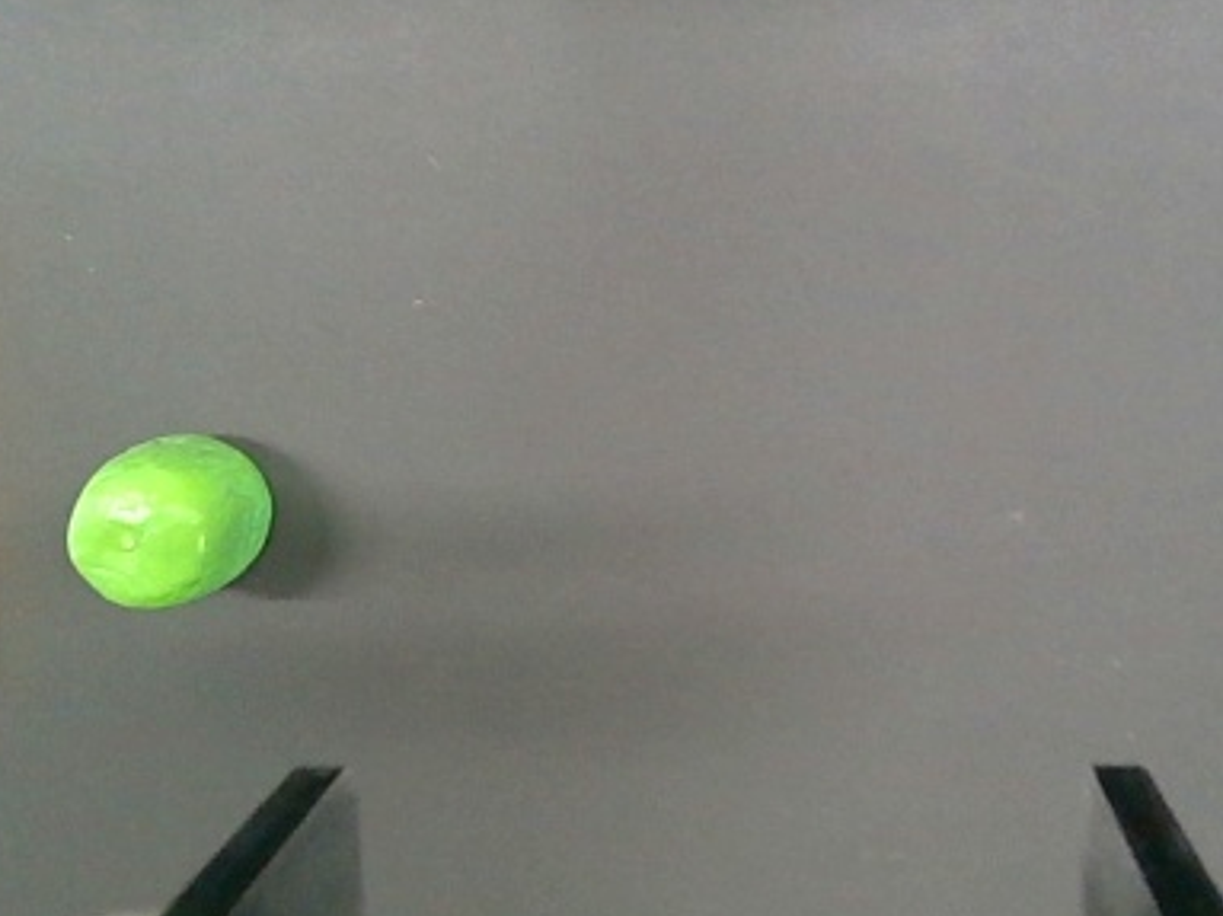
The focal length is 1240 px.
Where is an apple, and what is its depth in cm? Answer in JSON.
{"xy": [167, 521], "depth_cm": 51.7}
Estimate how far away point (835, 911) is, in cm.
60.8
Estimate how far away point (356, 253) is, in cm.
56.2
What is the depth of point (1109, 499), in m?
0.571
